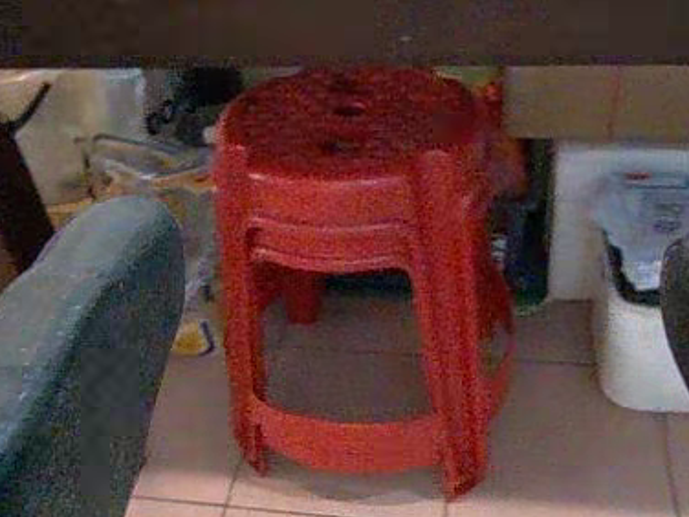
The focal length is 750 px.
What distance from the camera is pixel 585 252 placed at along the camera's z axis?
1.144 metres

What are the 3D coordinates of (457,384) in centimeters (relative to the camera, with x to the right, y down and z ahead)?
(13.4, 14.7, 87.5)

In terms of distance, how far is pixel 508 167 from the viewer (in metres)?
1.112

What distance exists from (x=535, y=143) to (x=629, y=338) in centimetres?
32.4

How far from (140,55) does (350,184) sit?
246mm

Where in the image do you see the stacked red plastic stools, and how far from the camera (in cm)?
(358,259), 77.5 cm

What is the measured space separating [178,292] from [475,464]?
0.915 meters

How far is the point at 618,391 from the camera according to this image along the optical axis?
1.040m

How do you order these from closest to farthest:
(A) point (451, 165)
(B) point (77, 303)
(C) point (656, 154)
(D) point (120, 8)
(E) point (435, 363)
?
(B) point (77, 303) → (D) point (120, 8) → (A) point (451, 165) → (E) point (435, 363) → (C) point (656, 154)

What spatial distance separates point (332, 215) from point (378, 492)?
0.436m

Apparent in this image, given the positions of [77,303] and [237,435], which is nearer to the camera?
[77,303]

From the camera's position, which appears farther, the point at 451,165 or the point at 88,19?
the point at 451,165

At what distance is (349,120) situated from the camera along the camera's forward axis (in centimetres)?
80.8

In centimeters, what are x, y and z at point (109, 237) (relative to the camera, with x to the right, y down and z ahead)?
(-2.7, -0.2, 8.6)

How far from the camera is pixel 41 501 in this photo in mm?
64

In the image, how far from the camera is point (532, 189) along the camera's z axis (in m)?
1.144

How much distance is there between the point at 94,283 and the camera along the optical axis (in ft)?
0.249

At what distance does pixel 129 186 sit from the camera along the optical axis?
105.4cm
